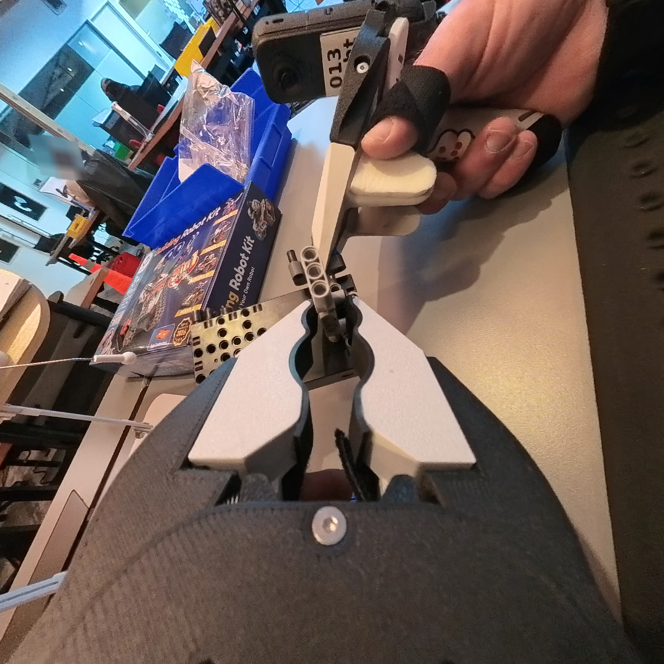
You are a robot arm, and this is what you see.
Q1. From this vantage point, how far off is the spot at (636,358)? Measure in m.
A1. around 0.114 metres

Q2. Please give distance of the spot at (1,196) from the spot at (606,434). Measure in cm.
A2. around 739.9 centimetres

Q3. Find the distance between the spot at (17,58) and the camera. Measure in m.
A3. around 4.187 metres

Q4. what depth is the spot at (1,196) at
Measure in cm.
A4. around 453.5 centimetres

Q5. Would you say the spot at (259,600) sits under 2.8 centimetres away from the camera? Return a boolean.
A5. false

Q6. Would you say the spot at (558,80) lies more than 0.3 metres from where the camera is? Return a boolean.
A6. false

